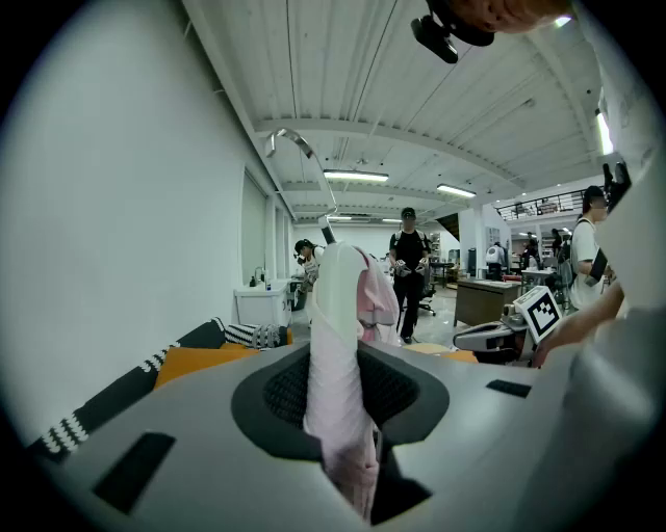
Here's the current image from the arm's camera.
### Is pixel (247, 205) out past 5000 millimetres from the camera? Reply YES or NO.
NO

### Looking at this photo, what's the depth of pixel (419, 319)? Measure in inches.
Somewhere near 95.8 inches.

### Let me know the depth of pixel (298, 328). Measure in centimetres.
Roughly 236.2 centimetres from the viewpoint.

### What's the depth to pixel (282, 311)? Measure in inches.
Maybe 72.1 inches.

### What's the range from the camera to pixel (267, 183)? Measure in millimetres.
Maybe 2505 millimetres.

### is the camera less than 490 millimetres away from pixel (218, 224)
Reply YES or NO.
NO

